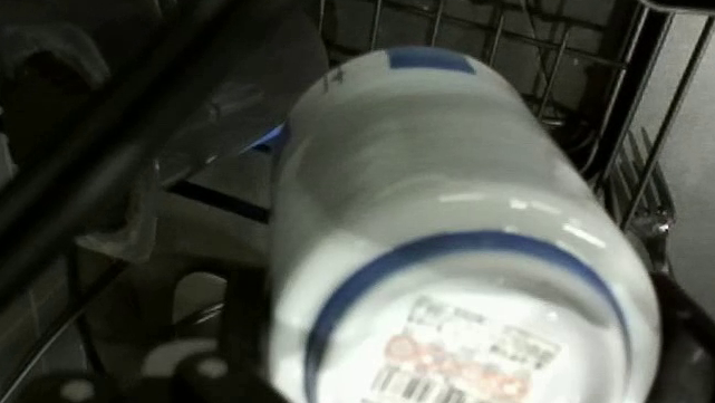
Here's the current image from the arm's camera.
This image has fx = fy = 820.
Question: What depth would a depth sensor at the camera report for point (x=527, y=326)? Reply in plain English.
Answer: Measured from the camera, point (x=527, y=326) is 14.0 cm away.

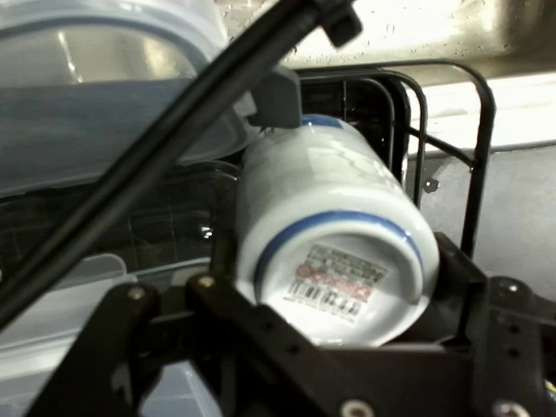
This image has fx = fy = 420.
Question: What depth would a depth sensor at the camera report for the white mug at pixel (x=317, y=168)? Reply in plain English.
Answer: Measured from the camera, the white mug at pixel (x=317, y=168) is 14.9 cm away.

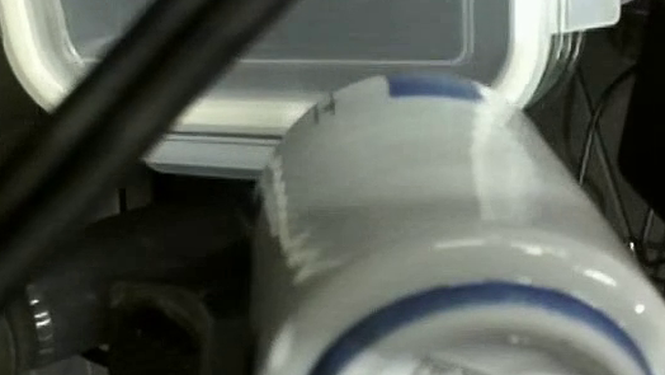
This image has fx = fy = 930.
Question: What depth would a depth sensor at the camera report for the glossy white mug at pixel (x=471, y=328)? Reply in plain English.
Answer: Measured from the camera, the glossy white mug at pixel (x=471, y=328) is 13.3 cm away.

